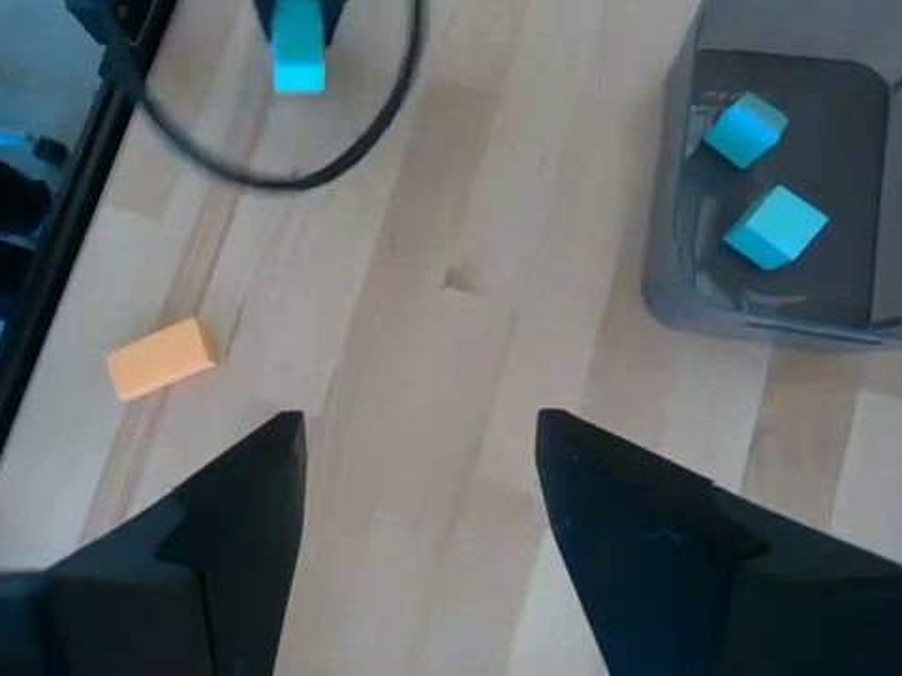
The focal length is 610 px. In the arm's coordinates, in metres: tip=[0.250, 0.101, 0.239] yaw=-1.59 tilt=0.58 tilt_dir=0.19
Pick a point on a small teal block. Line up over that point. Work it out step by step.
Small teal block: at (780, 224)
Spot straight below the gripper: (446, 455)
Gap right in the image ≈ 0.182 m
Gap up in the image ≈ 0.121 m
Image right, in the arm's axes = (cos(yaw), sin(yaw)) = (cos(-1.59), sin(-1.59)) = (-0.019, -1.000)
Image up, in the arm's axes = (-sin(yaw), cos(yaw)) = (1.000, -0.019)
Move = gap right × image right + gap up × image up = 0.182 × (-0.019, -1.000) + 0.121 × (1.000, -0.019) = (0.118, -0.184) m
Target = tip + move = (0.250, 0.101) + (0.118, -0.184) = (0.368, -0.083) m
Length of the move = √(0.118² + (-0.184)²) = 0.219 m
Lined up already (within 0.02 m)? 0.219 ≥ 0.02, so no
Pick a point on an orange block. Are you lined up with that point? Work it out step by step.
Orange block: at (171, 353)
Spot straight below the gripper: (446, 455)
Gap right in the image ≈ -0.163 m
Gap up in the image ≈ 0.060 m
Image right, in the arm's axes = (cos(yaw), sin(yaw)) = (cos(-1.59), sin(-1.59)) = (-0.019, -1.000)
Image up, in the arm's axes = (-sin(yaw), cos(yaw)) = (1.000, -0.019)
Move = gap right × image right + gap up × image up = -0.163 × (-0.019, -1.000) + 0.060 × (1.000, -0.019) = (0.063, 0.162) m
Target = tip + move = (0.250, 0.101) + (0.063, 0.162) = (0.313, 0.263) m
Length of the move = √(0.063² + 0.162²) = 0.174 m
Lined up (within 0.02 m)? 0.174 ≥ 0.02, so no
